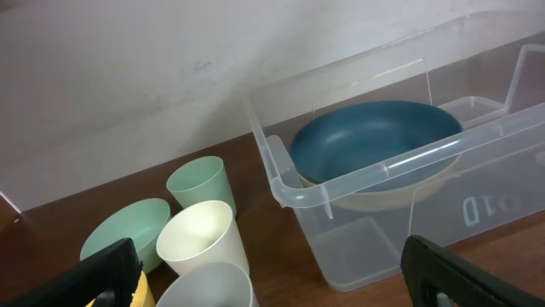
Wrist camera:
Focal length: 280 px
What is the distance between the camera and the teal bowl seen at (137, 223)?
16.3 inches
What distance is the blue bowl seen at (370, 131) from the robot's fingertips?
14.3 inches
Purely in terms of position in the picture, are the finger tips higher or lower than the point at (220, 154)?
lower
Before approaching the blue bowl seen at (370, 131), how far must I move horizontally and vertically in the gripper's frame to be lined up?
right by 5.8 inches / down by 3.2 inches
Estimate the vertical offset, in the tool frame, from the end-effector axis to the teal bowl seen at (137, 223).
down by 8.0 inches
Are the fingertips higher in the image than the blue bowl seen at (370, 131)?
no
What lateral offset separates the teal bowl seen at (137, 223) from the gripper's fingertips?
left by 8.1 inches
